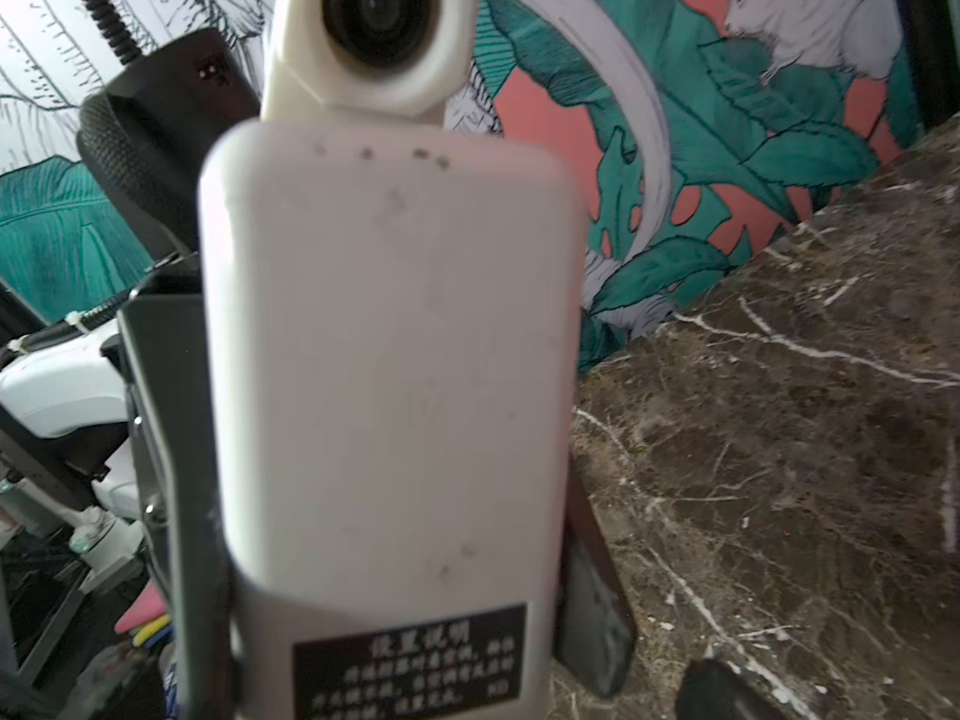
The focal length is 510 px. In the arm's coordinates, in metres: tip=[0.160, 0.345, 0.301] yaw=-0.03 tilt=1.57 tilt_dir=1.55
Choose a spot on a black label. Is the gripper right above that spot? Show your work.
Black label: at (409, 674)
Spot straight below the gripper: (410, 686)
Gap right in the picture: about 0.007 m
Gap up in the picture: about -0.007 m, ignoring height (the point only appears above the landing spot because of the viewpoint)
Picture right, in the arm's axes = (cos(yaw), sin(yaw)) = (cos(-0.03), sin(-0.03)) = (1.000, -0.030)
Picture up, in the arm's axes = (-sin(yaw), cos(yaw)) = (0.030, 1.000)
Move = gap right * picture right + gap up * picture up = 0.007 * (1.000, -0.030) + (-0.007) * (0.030, 1.000) = (0.007, -0.007) m
Goal = tip + move = (0.160, 0.345) + (0.007, -0.007) = (0.167, 0.338) m
Distance to move = sqrt(0.007^2 + (-0.007)^2) = 0.010 m
Lined up (within 0.02 m)? 0.010 < 0.02, so yes
